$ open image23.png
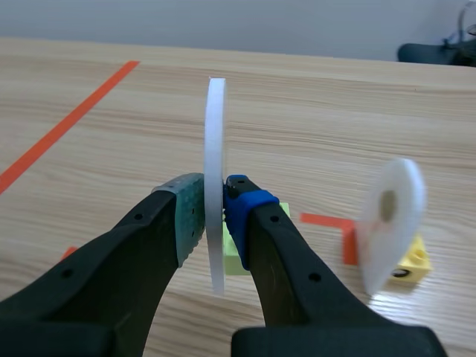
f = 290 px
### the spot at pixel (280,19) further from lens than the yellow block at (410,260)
yes

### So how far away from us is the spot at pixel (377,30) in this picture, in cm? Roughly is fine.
roughly 129 cm

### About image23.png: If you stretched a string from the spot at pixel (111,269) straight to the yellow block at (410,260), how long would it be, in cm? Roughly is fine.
roughly 19 cm

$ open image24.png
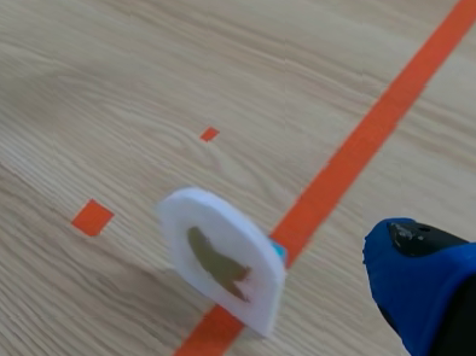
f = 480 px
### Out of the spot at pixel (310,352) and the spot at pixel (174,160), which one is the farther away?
the spot at pixel (174,160)

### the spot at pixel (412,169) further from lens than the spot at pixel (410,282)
yes

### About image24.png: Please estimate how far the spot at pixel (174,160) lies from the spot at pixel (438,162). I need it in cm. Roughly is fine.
roughly 16 cm

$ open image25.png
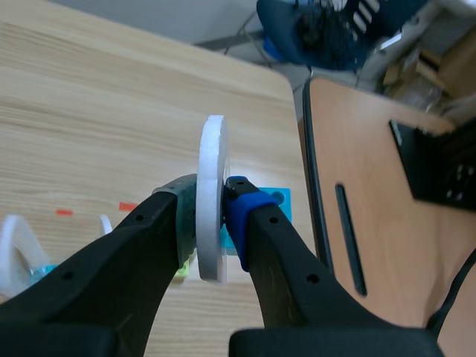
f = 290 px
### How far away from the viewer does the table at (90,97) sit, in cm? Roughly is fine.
roughly 39 cm

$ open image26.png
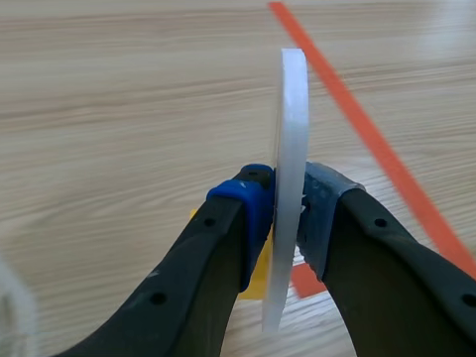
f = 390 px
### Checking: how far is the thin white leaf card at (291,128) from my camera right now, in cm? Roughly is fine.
roughly 12 cm

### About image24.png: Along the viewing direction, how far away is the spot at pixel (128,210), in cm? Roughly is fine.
roughly 28 cm

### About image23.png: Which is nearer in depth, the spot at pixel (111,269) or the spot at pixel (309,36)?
the spot at pixel (111,269)

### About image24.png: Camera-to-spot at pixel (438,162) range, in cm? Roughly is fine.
roughly 28 cm

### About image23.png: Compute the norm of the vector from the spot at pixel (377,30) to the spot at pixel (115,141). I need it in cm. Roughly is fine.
roughly 138 cm

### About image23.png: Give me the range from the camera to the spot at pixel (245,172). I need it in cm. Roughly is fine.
roughly 28 cm

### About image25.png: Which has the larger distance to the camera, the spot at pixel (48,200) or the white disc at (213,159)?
the spot at pixel (48,200)

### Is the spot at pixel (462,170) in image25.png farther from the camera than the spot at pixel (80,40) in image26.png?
yes

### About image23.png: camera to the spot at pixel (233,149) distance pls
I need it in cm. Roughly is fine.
roughly 30 cm

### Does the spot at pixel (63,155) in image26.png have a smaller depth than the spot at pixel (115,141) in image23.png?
yes

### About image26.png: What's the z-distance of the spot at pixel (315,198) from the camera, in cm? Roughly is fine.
roughly 14 cm

